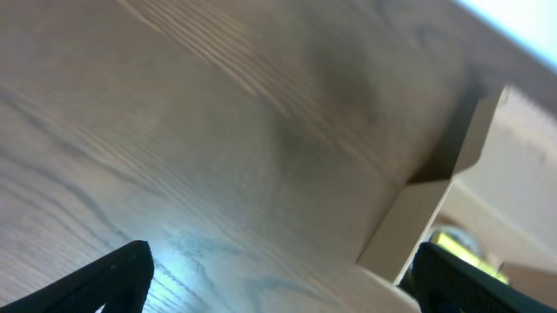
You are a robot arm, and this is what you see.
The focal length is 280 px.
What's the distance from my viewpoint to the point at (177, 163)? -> Approximately 369 millimetres.
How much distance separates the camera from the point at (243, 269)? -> It's roughly 360 millimetres from the lens.
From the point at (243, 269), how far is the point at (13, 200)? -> ~288 millimetres
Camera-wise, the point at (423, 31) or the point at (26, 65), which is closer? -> I'd say the point at (26, 65).
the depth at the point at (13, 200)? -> It's roughly 335 millimetres from the lens.
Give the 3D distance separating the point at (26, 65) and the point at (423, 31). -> approx 575 millimetres
